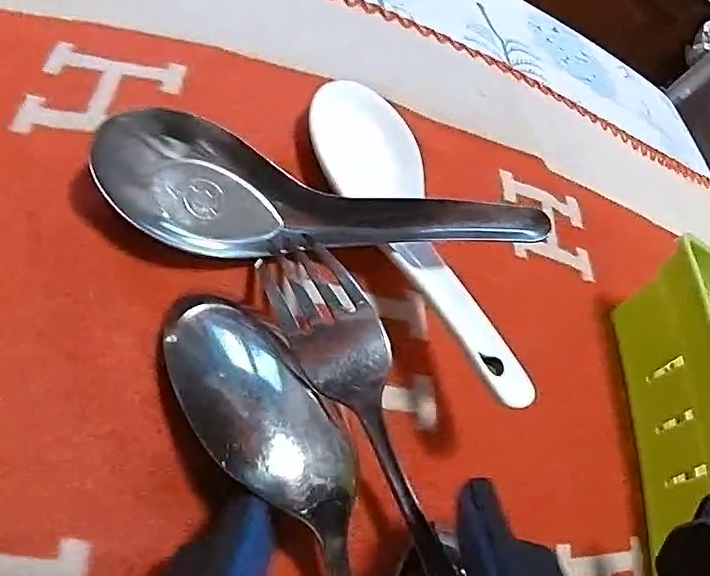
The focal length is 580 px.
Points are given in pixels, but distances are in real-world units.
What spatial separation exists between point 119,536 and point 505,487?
107 millimetres

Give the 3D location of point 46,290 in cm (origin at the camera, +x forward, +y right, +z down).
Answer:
(12.5, -7.3, -0.1)

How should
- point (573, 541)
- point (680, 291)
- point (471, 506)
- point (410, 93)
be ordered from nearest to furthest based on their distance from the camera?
point (471, 506) → point (573, 541) → point (680, 291) → point (410, 93)

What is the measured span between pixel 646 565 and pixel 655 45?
2.928 feet

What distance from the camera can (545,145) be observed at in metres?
0.270

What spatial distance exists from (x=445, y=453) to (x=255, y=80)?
0.140m

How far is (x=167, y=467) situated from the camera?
0.390ft

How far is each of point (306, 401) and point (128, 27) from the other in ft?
0.488

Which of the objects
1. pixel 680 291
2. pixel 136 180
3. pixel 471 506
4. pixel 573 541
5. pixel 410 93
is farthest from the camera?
pixel 410 93

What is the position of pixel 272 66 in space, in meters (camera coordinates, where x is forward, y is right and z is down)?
(0.203, -0.030, -0.082)

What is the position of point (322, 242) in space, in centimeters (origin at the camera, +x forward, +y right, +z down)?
(16.0, -0.9, -1.3)

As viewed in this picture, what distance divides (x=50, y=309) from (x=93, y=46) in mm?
99

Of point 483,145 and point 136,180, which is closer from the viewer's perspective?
point 136,180

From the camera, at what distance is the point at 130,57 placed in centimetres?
17.5

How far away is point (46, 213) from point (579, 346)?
0.599ft

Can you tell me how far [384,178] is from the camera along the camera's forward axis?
182 mm

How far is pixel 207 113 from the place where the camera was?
17.7cm

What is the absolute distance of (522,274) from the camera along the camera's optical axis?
0.210 meters

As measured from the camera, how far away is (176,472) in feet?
0.391

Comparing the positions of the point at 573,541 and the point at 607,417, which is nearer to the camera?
the point at 573,541

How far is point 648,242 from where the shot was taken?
0.917 feet

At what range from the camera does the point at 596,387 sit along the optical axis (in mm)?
200

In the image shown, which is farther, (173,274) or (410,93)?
(410,93)
